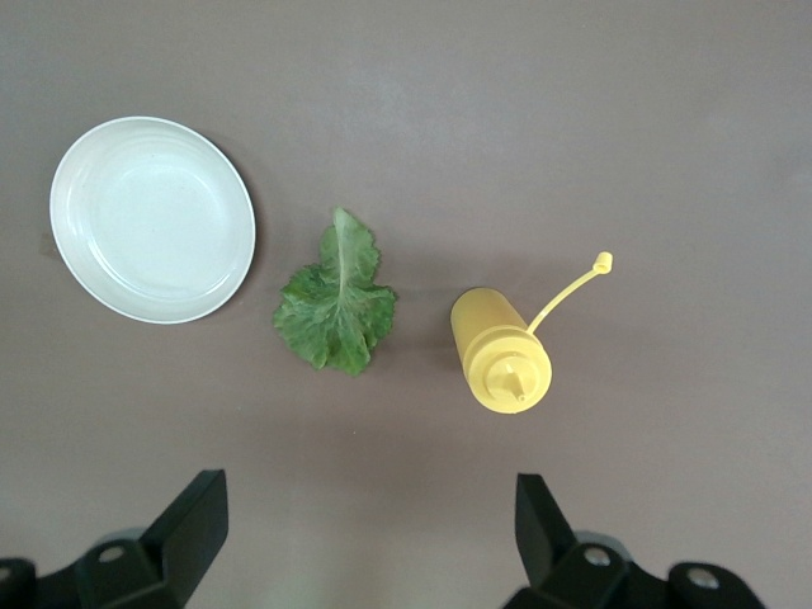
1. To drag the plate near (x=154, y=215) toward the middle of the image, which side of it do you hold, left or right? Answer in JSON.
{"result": "right"}
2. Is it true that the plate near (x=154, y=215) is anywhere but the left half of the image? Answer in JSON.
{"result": "no"}
